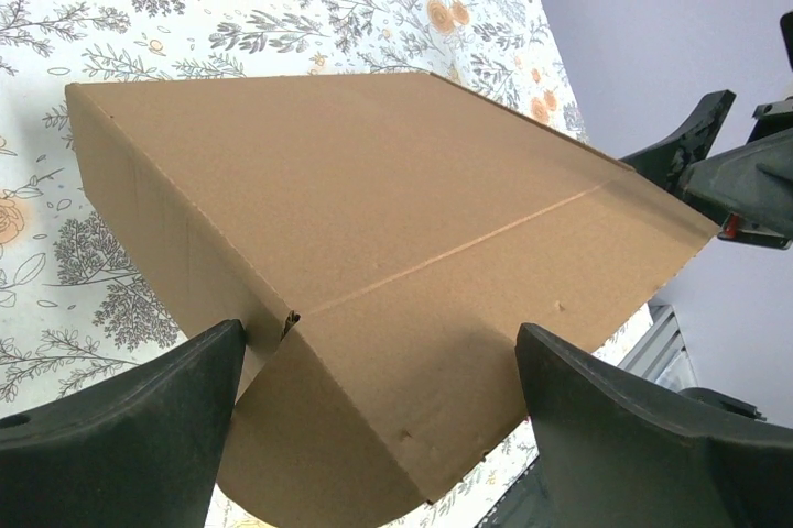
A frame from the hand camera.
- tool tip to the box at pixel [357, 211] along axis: 0.051 meters
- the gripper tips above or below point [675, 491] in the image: Above
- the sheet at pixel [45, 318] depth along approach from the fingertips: 0.059 meters
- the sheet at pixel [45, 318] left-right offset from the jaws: Left 0.183 meters
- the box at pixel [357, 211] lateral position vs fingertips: Left 0.010 meters
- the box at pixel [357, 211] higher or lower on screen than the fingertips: Higher
